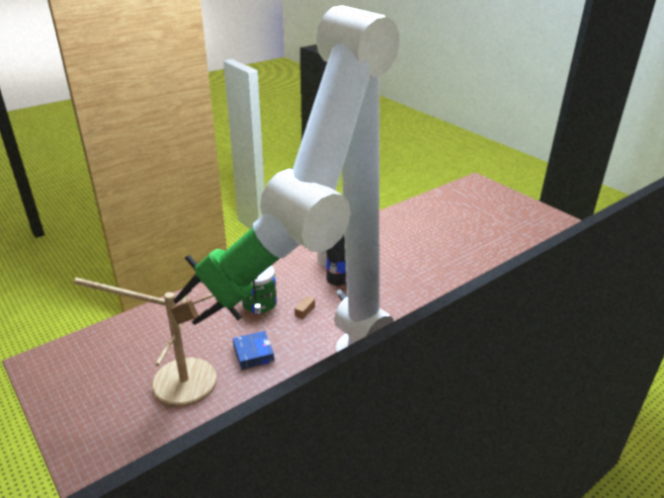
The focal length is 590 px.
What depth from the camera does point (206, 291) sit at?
1.527 m

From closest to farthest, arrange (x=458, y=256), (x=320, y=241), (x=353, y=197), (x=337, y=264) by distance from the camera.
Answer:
(x=320, y=241) → (x=353, y=197) → (x=337, y=264) → (x=458, y=256)

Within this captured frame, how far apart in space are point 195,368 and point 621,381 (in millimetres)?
1148

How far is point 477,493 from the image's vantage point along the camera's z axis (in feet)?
4.212

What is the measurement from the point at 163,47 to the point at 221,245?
98.1cm

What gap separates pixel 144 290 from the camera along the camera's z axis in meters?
2.702

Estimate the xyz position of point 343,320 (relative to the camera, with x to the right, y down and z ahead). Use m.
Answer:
(0.024, 0.153, 1.252)

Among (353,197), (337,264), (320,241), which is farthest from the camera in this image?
(337,264)

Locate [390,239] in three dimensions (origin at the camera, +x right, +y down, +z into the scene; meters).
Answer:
(0.175, -0.028, 1.748)

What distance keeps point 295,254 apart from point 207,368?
1.633ft

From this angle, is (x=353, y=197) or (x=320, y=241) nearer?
(x=320, y=241)

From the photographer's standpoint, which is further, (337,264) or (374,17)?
(337,264)

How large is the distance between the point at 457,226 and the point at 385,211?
0.767 ft

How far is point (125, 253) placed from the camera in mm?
2555

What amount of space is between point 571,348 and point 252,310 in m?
0.734

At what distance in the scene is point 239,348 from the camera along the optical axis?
1.311 meters

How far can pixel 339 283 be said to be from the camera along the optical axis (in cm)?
154.9

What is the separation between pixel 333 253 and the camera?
1.500 metres

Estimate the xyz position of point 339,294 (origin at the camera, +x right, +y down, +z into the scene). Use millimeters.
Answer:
(19, 118, 1502)

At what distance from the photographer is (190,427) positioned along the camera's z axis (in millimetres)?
1160

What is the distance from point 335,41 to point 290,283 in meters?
0.794

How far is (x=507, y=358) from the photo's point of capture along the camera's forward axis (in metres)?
1.053

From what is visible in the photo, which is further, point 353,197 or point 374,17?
point 353,197
